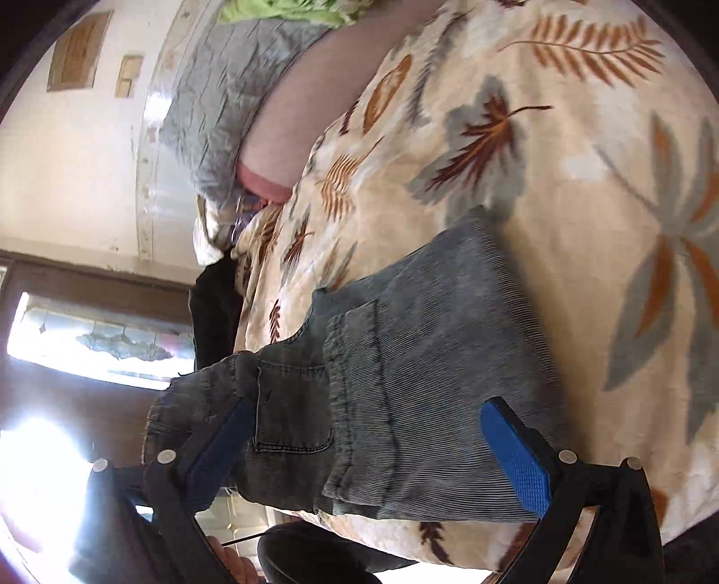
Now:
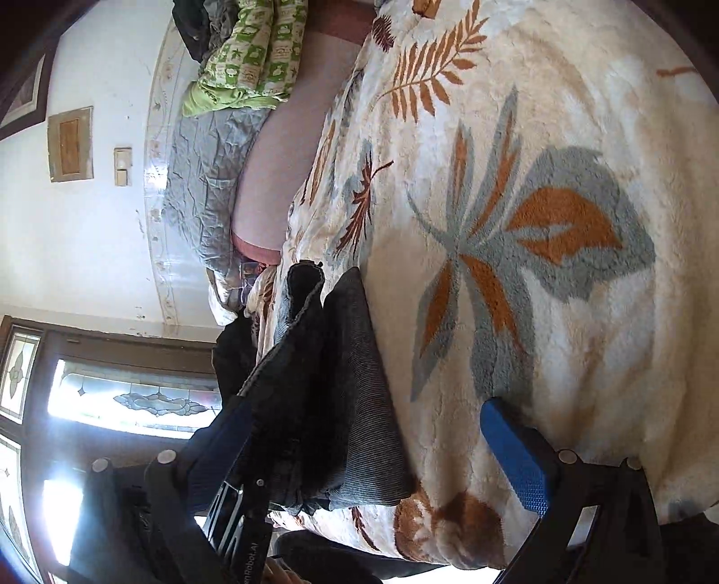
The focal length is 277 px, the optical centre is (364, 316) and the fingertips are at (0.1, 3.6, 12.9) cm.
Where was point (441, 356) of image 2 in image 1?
[660, 340]
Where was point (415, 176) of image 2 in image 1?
[603, 133]
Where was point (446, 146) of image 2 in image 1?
[641, 123]
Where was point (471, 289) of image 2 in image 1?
[692, 276]
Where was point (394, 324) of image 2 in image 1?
[574, 287]
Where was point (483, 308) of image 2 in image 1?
[703, 298]
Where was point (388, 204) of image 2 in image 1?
[552, 147]
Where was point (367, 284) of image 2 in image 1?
[513, 228]
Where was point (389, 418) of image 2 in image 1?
[556, 406]
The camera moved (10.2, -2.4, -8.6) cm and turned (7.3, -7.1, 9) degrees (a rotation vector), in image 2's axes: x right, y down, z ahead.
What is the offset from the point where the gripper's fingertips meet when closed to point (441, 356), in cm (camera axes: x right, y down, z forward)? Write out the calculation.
Same point in image 1: (660, 340)
Lens distortion: too large to triangulate
Estimated depth ≈ 13.7 cm
Right of the camera ≈ 3.9 cm
Down from the camera ≈ 2.1 cm
Offset = (right, down, depth) − fingertips = (3.9, 2.1, 13.7) − (0.1, 3.6, 12.9) = (3.8, -1.5, 0.8) cm
Is that point where the fingertips would close? maybe
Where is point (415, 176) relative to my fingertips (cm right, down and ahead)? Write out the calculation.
Same point in image 1: (603, 133)
Lens distortion: too large to triangulate
Estimated depth ≈ 17.5 cm
Right of the camera ≈ 3.6 cm
Down from the camera ≈ -9.9 cm
Offset = (right, down, depth) − fingertips = (3.6, -9.9, 17.5) − (0.1, 3.6, 12.9) = (3.5, -13.5, 4.6) cm
Is that point where the fingertips would close? no
